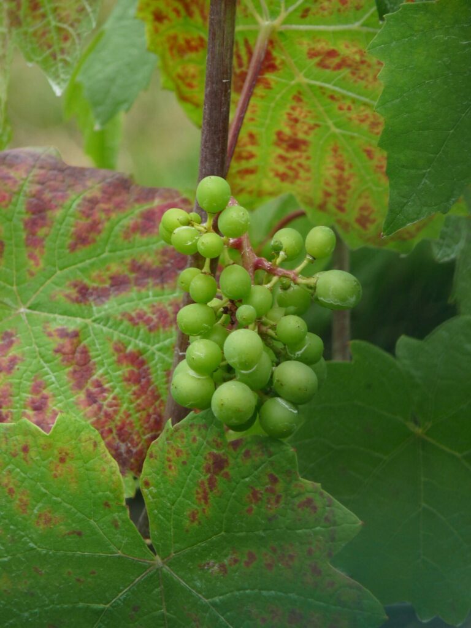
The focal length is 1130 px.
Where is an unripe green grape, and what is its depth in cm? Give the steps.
Position in the image: (338, 290)
Edges: (316, 286), (361, 294)
Span in the image = sqrt((361 - 316)**2 + (294 - 286)**2) = 46 px
Actual span ~ 1.5 cm
Depth = focal length * actual span / span in the image = 1130 * 1.5 / 46 = 36.8 cm
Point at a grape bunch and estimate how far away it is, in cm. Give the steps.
Position in the image: (250, 315)
Edges: (224, 179), (267, 434)
Span in the image = sqrt((267 - 224)**2 + (434 - 179)**2) = 259 px
Actual span ~ 8.3 cm
Depth = focal length * actual span / span in the image = 1130 * 8.3 / 259 = 36.2 cm
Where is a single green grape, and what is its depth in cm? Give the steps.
Position in the image: (233, 402)
Edges: (218, 419), (247, 386)
Span in the image = sqrt((247 - 218)**2 + (419 - 386)**2) = 44 px
Actual span ~ 1.4 cm
Depth = focal length * actual span / span in the image = 1130 * 1.4 / 44 = 36.0 cm
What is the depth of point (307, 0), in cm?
45.2
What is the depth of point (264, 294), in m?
0.36
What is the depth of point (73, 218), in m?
0.45
